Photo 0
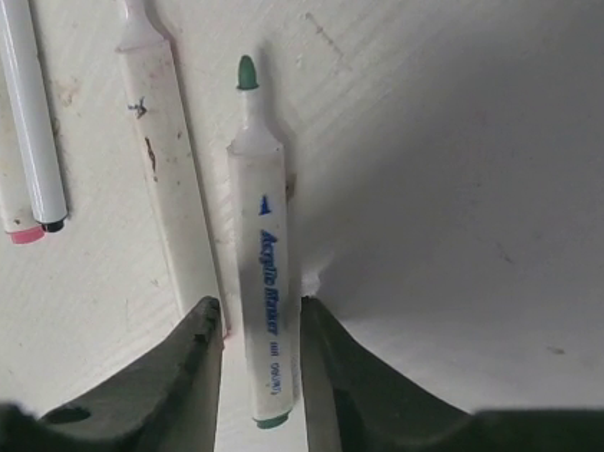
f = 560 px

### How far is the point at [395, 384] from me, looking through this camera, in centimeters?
8.9

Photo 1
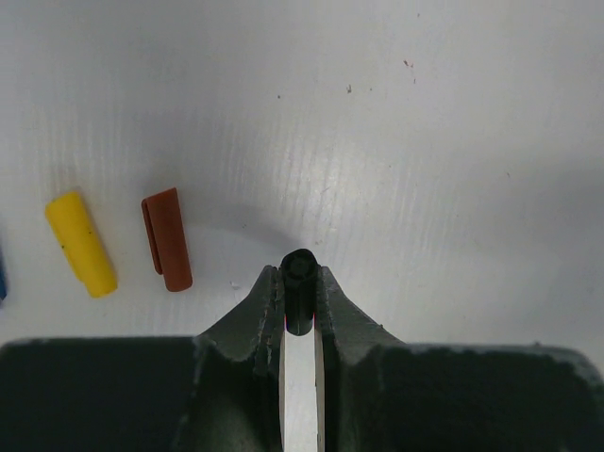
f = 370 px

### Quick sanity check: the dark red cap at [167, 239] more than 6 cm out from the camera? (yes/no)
yes

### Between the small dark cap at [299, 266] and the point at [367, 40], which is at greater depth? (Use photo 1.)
point at [367, 40]

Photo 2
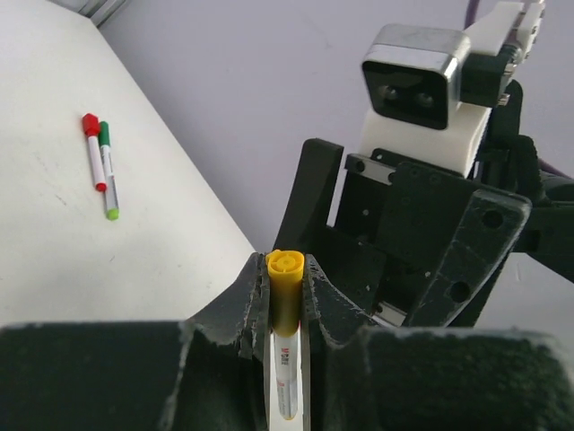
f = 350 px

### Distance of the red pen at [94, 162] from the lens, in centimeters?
37.3

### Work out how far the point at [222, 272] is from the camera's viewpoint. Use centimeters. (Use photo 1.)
16.1

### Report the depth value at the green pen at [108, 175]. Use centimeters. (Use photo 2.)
37.6

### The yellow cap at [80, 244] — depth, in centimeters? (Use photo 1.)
13.9

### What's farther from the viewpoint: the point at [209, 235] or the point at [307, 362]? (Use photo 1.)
point at [307, 362]

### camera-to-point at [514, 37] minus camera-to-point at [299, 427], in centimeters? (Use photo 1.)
-3.1

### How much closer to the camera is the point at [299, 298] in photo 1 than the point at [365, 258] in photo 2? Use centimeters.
5.4

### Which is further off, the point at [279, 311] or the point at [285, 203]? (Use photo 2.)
point at [285, 203]

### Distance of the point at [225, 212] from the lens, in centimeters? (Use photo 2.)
59.2

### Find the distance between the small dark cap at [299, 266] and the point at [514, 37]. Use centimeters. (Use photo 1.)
13.9

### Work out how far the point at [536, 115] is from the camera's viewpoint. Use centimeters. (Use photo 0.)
10.3

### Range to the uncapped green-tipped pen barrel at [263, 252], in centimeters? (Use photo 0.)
14.0

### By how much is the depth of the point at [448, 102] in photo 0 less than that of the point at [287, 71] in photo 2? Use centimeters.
46.3

